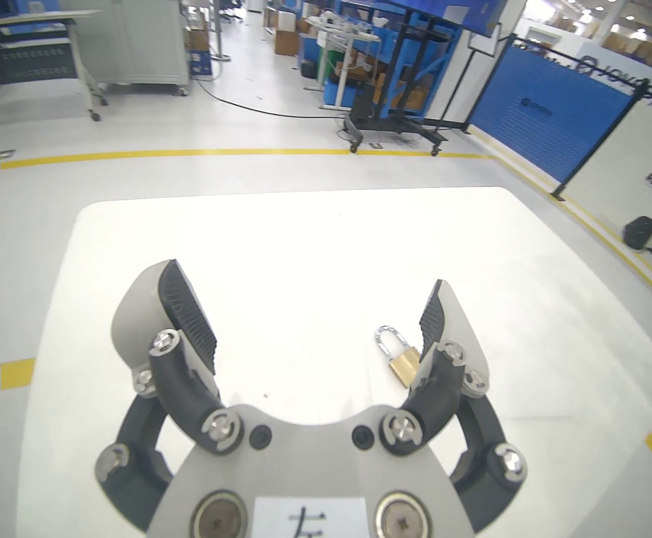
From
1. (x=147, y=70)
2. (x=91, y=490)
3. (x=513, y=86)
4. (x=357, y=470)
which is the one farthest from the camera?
(x=513, y=86)

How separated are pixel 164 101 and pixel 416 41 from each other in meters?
2.26

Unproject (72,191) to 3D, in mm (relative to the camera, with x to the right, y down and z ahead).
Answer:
(-1388, -441, 1296)

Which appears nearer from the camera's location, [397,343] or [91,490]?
[91,490]

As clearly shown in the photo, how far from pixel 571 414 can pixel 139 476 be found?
1.611 ft

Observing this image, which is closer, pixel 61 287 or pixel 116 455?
pixel 116 455

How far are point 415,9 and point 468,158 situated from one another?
149.5 centimetres

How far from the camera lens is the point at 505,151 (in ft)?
8.81

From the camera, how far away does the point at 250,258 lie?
1.186 ft

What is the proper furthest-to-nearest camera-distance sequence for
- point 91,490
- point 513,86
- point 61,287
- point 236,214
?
point 513,86 → point 236,214 → point 61,287 → point 91,490

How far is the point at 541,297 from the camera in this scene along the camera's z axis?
43.0 centimetres

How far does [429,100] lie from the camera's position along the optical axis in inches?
96.48

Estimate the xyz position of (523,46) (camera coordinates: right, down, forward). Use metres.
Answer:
(2.094, -2.261, 2.191)

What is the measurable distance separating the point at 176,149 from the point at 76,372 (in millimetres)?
1953

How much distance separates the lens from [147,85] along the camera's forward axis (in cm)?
237.4

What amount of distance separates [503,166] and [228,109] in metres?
2.93

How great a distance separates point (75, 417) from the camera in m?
0.21

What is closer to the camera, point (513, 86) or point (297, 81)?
point (513, 86)

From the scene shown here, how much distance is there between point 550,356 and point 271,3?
7.25m

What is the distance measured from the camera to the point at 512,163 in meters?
2.63

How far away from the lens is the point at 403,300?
0.37 m

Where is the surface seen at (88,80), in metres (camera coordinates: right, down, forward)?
(-1.915, -1.580, 1.836)

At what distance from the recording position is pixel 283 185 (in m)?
1.67
